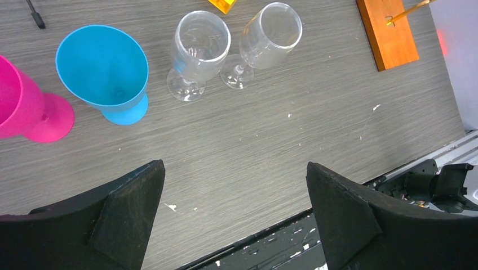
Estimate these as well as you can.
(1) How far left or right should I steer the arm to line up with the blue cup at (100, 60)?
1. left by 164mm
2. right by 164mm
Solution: 1. left by 164mm
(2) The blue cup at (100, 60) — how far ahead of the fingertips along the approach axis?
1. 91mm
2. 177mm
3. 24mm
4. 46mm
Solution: 2. 177mm
